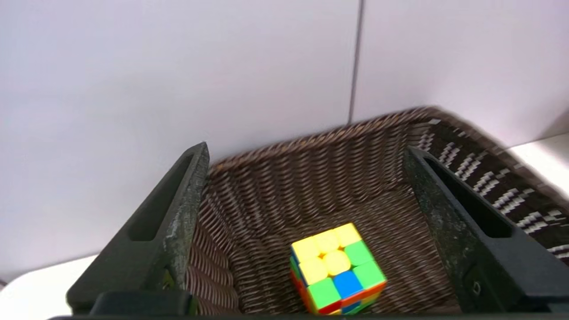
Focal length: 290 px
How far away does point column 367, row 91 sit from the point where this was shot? 27.1 centimeters
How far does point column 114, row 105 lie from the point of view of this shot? 22.0 centimeters
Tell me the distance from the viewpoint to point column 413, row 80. 27.6 centimeters
